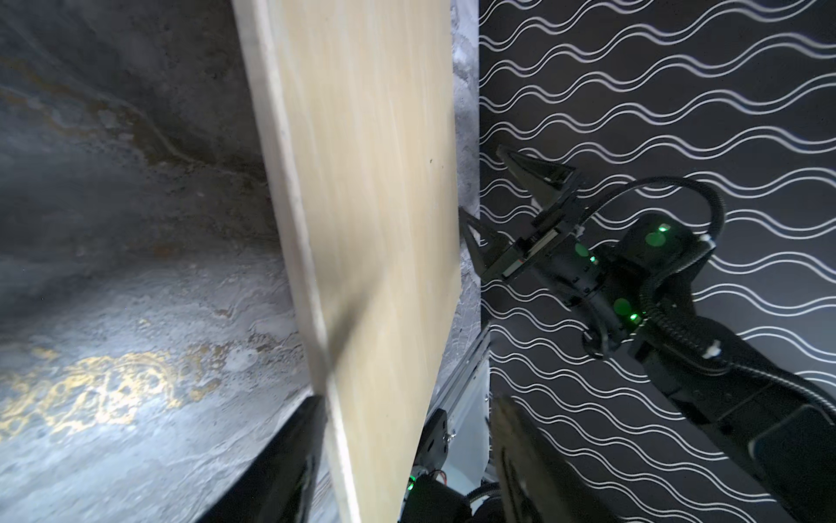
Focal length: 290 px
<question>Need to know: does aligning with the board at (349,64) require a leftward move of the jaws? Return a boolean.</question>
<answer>true</answer>
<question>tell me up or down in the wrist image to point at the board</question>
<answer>up</answer>
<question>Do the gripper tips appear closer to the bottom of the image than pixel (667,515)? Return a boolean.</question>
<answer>false</answer>
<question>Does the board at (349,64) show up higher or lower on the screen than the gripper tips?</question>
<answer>higher</answer>
